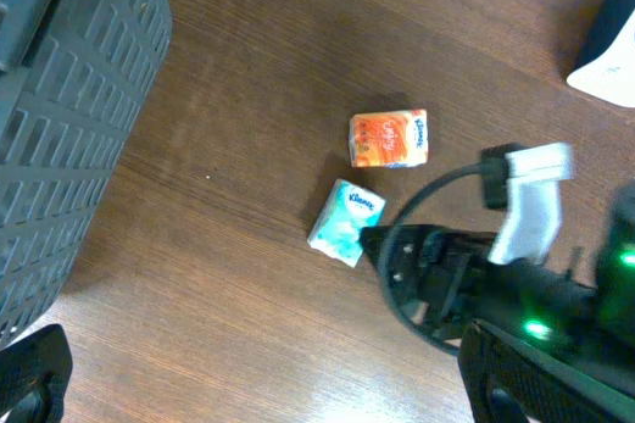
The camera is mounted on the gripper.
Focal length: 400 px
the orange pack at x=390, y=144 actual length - 7.7 cm
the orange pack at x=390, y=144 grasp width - 5.4 cm
